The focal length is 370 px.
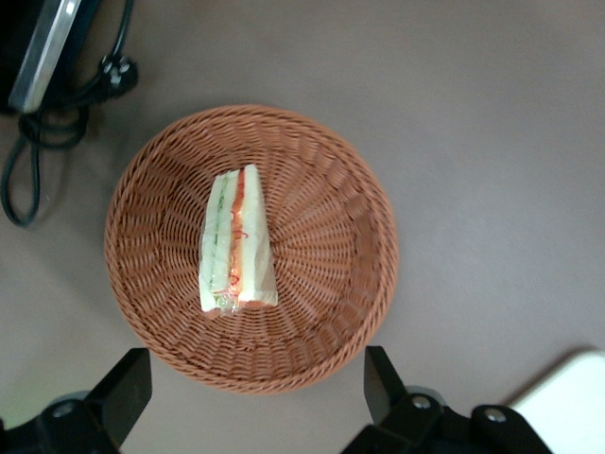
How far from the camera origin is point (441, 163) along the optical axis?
0.390m

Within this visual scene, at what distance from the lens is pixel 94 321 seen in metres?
0.445

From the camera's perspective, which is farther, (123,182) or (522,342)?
(522,342)

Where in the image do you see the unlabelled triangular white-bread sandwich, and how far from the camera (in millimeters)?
[236,242], 326 millimeters

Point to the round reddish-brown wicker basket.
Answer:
(326,294)

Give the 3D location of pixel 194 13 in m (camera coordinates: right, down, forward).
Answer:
(-0.116, -0.229, 0.382)

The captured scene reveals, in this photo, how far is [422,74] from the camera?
37.7cm

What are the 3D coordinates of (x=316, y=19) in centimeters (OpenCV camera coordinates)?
(1.1, -21.9, 37.5)

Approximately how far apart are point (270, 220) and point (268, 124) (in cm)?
10.2

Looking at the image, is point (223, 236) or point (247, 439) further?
point (247, 439)

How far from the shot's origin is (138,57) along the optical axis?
0.392 m

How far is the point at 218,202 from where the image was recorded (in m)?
0.359

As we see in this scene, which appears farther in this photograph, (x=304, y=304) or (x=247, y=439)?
(x=247, y=439)

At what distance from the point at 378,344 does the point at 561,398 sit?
217 millimetres

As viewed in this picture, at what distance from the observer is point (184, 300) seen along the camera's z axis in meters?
0.418

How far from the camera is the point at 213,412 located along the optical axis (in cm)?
45.5

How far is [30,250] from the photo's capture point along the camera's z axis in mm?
436

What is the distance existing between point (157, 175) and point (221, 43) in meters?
0.155

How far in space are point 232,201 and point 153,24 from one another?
21.4 cm
